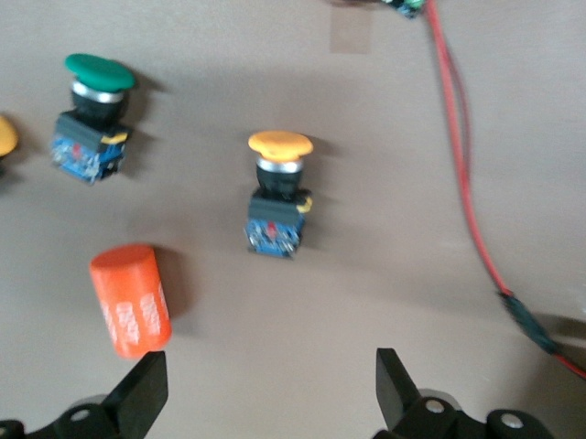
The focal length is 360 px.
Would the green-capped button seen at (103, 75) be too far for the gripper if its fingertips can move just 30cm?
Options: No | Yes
No
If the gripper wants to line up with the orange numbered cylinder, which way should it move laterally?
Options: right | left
left
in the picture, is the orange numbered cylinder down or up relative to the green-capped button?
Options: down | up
down
